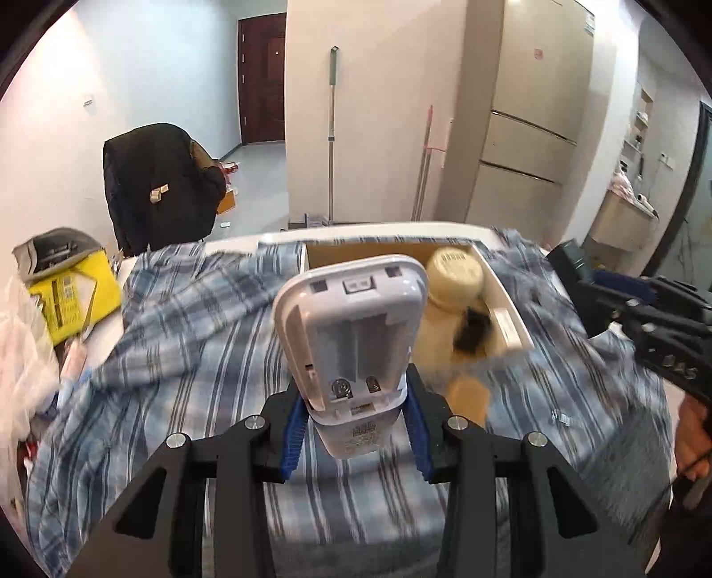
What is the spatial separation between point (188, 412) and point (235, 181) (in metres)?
2.832

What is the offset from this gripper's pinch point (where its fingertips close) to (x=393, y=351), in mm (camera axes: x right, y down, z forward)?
(12, -19, -47)

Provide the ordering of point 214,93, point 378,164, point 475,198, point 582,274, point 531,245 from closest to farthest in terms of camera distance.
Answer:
1. point 582,274
2. point 531,245
3. point 475,198
4. point 378,164
5. point 214,93

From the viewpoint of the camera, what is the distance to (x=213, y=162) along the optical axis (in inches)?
44.24

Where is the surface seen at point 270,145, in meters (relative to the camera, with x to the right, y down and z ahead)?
(-1.277, -2.306, 3.467)

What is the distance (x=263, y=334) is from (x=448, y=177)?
59.02 inches

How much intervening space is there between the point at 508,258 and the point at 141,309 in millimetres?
572

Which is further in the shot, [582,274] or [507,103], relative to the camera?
[507,103]

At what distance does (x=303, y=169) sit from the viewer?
4.810 feet

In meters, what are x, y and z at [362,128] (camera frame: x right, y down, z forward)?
(0.036, -0.955, 1.304)

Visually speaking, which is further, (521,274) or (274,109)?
(274,109)

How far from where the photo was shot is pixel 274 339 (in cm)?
27.6

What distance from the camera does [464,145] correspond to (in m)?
1.154

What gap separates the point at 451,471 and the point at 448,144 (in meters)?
1.697

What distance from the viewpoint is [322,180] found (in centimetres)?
152.3

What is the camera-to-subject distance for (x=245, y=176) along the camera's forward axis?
256.9cm

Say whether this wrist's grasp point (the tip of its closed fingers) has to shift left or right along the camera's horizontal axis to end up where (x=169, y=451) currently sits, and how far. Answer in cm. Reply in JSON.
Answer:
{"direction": "left", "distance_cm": 5.4}

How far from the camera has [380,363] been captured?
3.45 inches

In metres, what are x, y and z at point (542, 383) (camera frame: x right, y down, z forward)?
(0.220, 0.099, 0.257)

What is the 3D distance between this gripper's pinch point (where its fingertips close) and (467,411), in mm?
139

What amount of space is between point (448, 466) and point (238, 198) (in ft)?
8.389

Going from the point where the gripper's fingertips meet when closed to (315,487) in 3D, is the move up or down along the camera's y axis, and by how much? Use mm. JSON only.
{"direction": "down", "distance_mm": 119}

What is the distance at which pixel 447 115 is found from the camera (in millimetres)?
1236

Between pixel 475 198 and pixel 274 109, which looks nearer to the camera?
pixel 475 198

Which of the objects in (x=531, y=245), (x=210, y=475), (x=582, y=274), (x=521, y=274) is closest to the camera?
(x=210, y=475)

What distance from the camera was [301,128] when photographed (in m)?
1.290
